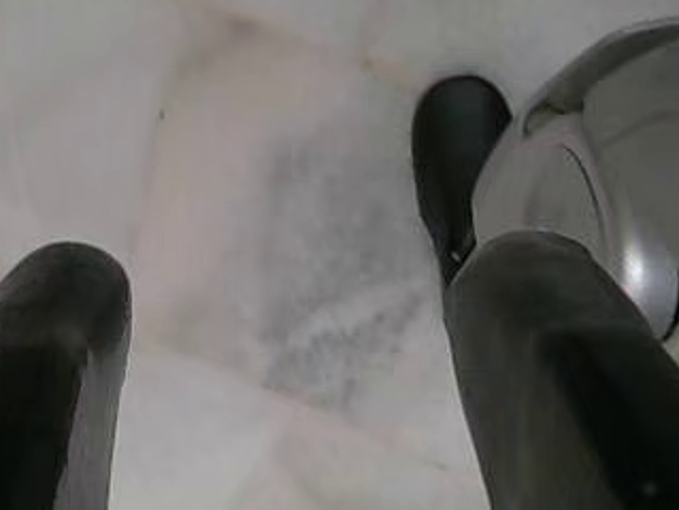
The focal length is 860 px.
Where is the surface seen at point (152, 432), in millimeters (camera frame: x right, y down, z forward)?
(-142, 135, 640)

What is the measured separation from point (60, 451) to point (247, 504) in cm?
61.3

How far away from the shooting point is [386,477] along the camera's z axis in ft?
2.09

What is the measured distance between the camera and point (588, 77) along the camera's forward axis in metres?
0.29

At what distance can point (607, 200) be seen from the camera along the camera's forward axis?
25.6 cm

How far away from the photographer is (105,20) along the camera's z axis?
1.886ft

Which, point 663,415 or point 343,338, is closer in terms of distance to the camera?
point 663,415

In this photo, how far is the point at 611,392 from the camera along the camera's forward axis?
73mm

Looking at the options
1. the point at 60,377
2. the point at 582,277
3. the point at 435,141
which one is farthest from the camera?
the point at 435,141

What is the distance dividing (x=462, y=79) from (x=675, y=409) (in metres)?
0.52

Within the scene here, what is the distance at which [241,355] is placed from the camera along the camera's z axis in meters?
0.62

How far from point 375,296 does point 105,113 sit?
0.23 meters

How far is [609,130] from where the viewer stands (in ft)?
0.80

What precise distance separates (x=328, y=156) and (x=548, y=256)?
0.50 m

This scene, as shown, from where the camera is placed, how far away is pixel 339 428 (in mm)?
632

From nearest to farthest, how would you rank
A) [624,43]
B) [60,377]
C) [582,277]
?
[60,377], [582,277], [624,43]

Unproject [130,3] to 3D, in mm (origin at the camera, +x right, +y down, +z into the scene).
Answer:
(-142, -173, 572)

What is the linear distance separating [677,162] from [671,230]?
17 mm

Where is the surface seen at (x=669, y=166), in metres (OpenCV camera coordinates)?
(0.078, -0.021, 0.216)

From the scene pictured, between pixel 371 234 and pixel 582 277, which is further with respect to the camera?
pixel 371 234

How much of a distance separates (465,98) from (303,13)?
120 millimetres

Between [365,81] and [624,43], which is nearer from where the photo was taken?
[624,43]

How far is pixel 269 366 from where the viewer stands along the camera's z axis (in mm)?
624
